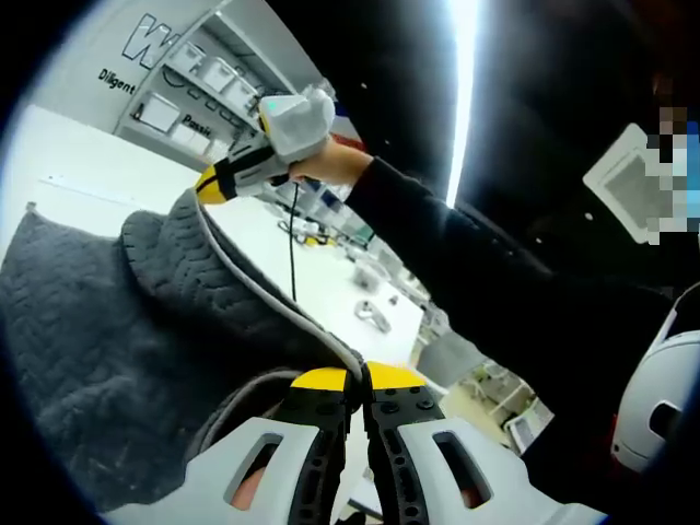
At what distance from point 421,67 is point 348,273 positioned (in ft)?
8.11

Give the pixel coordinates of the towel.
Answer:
[97,328]

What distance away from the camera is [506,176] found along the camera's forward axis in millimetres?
2712

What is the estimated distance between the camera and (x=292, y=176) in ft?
0.88

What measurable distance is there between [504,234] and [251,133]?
4.97 metres

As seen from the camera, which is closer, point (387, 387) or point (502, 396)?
point (387, 387)

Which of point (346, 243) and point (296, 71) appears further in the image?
point (296, 71)

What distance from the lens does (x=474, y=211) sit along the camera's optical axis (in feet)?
14.54

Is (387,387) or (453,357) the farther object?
(453,357)

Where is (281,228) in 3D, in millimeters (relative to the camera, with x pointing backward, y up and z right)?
(-1050, 158, -340)

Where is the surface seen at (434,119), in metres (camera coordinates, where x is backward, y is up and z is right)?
(-2.664, 1.986, 1.135)

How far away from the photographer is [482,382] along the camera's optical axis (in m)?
3.48

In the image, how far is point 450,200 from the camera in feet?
14.62

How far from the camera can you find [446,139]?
2954 millimetres

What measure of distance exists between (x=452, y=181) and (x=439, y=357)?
3.35 meters

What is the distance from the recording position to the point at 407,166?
4707 mm

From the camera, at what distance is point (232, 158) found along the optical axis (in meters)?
0.24

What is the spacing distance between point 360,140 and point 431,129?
2085mm
